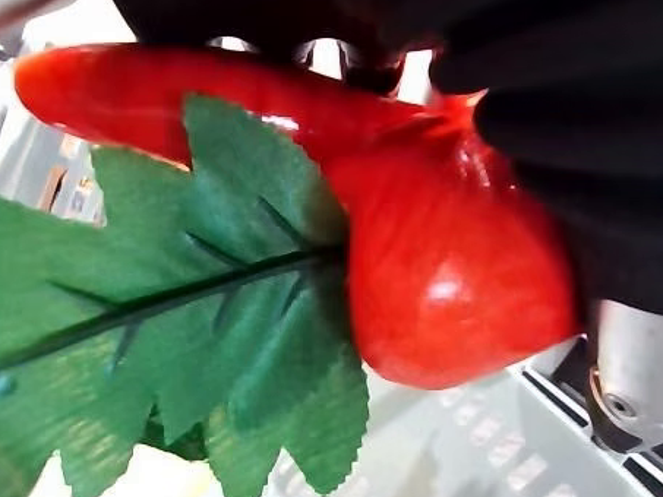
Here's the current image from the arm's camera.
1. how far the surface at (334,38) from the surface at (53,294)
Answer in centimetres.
7.2 cm.
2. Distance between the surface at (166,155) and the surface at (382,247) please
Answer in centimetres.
5.9 cm.
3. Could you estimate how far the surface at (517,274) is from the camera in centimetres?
7.2 cm.
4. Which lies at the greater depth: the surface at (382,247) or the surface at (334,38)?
The surface at (334,38).
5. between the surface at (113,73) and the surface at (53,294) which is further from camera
The surface at (113,73).
